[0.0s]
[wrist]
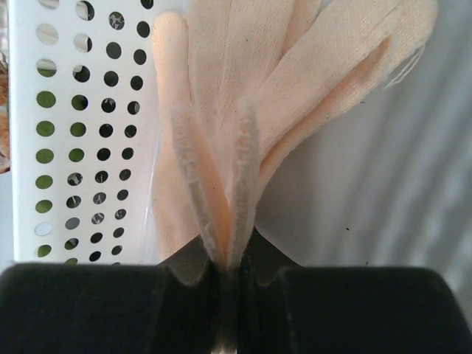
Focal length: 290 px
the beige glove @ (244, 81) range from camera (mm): 134
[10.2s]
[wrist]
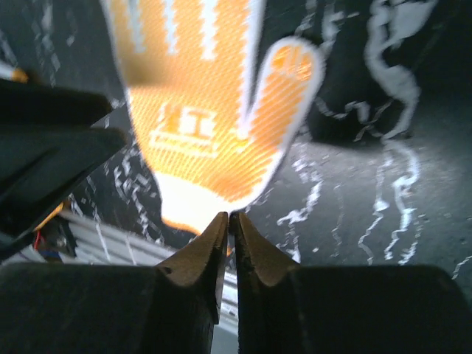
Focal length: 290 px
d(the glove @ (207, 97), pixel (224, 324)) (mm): 251
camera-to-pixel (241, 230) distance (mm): 112
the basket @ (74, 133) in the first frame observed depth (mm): 157
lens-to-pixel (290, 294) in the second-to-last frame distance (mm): 31
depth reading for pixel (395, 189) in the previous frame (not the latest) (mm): 110
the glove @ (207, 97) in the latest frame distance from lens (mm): 185
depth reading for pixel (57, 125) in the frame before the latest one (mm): 150
